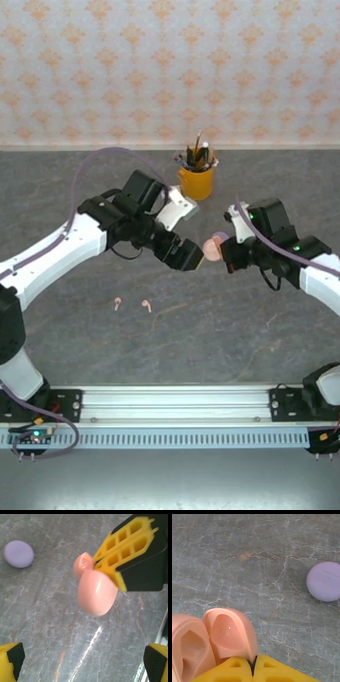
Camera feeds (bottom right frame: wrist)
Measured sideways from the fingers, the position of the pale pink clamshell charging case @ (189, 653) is 1.1 in left.
